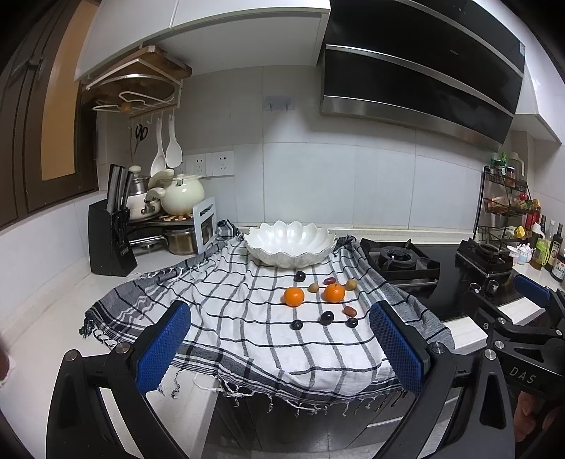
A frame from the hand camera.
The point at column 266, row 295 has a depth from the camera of 19 inches.
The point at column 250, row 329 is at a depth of 15 inches.
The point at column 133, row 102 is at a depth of 18 inches.
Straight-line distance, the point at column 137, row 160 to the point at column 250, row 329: 29 inches.
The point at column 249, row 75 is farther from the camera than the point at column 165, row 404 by 16 inches.
